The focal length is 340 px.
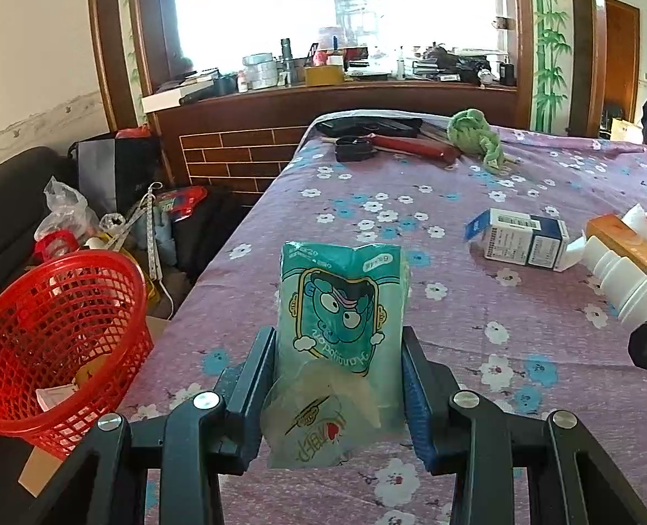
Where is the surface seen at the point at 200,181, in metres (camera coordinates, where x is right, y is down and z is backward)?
(-0.446, -0.288, -1.133)

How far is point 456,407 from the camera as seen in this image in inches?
2.94

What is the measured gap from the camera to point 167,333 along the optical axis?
0.24 m

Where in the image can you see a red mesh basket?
(49, 344)

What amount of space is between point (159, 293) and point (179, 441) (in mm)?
728

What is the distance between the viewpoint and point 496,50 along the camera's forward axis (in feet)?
2.47

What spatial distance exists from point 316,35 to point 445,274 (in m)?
0.95

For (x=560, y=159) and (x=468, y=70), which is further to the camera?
(x=468, y=70)

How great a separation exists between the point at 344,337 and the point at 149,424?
0.07m

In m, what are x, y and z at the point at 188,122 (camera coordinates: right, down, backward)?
(-0.459, -0.467, -1.001)

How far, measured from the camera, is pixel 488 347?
200 millimetres

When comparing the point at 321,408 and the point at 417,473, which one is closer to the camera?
the point at 321,408

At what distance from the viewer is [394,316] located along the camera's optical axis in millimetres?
114

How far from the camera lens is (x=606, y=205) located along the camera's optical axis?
13.18 inches

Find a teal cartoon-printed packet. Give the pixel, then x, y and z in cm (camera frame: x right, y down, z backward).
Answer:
(342,317), at (0.6, 1.9, -11.6)

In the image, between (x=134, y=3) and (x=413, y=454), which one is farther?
(x=134, y=3)

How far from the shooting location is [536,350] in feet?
0.62

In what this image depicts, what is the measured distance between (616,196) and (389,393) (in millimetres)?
506

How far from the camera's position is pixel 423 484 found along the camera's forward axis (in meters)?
0.14

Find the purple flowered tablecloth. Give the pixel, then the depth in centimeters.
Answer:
[476, 192], 38.8 centimeters
